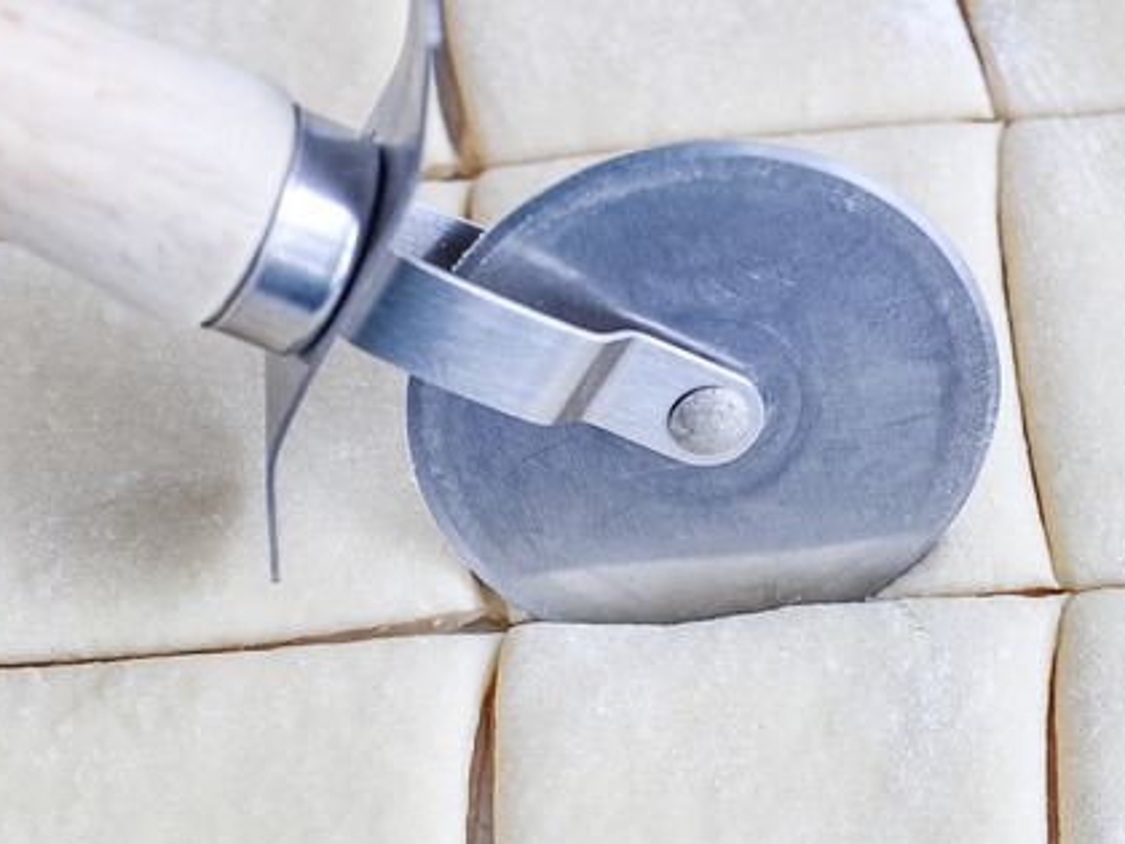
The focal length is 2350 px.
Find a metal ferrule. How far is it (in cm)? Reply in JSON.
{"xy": [306, 242], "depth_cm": 22.2}
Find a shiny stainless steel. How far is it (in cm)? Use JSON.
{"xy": [756, 314], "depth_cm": 25.8}
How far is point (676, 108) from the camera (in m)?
0.31
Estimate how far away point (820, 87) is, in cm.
31.3
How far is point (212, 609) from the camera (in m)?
0.29
